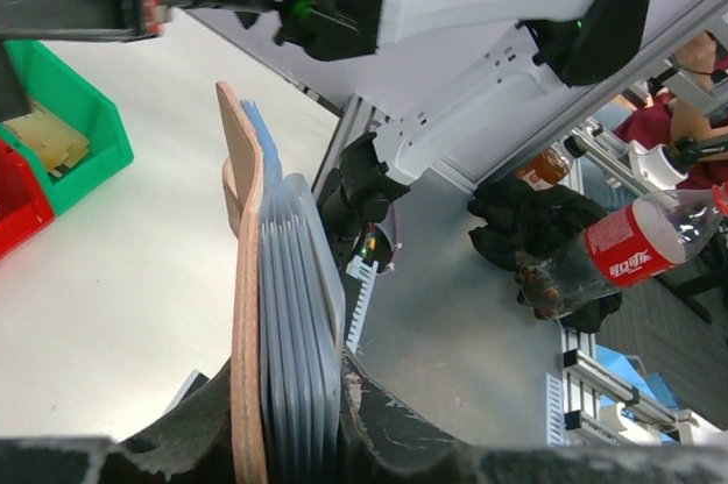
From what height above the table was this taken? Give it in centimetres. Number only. 49.5
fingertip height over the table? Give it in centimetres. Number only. 37.2
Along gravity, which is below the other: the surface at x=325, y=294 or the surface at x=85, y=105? surface at x=85, y=105
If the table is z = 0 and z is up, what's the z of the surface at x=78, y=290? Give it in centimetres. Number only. 0.0
